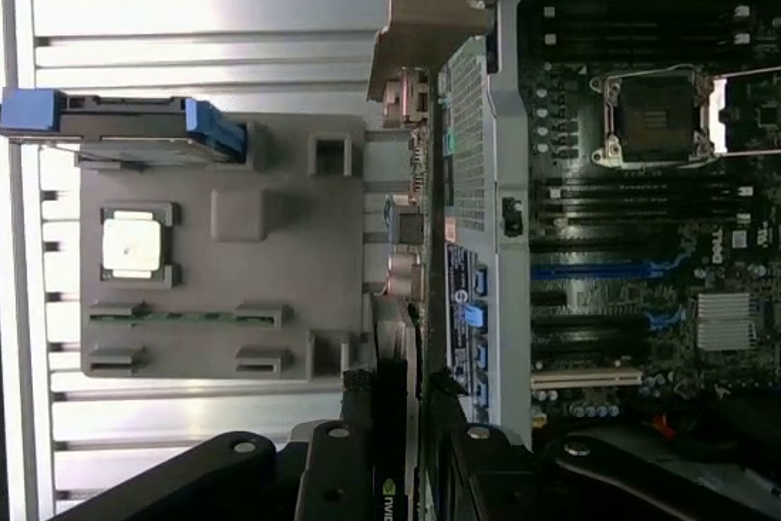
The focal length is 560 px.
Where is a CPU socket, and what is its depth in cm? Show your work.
Location: (656, 116)
Opposite edges: (605, 119), (708, 117)
Apparent span = sqrt((708 - 605)^2 + (119 - 117)^2) = 103 px
True span: about 7.9 cm
Distance = focal length * true span / apparent span = 560 * 7.9 / 103 = 43.0 cm
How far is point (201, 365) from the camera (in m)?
0.437
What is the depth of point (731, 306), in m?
0.431
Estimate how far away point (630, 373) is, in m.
0.422
